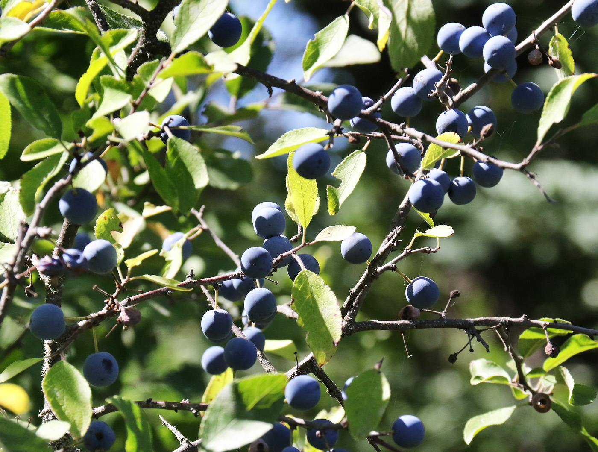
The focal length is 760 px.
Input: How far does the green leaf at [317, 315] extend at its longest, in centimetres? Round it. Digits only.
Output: 3
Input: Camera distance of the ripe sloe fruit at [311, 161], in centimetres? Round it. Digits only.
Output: 26
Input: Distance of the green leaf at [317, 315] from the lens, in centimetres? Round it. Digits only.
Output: 25
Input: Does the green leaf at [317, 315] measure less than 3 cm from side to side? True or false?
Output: true
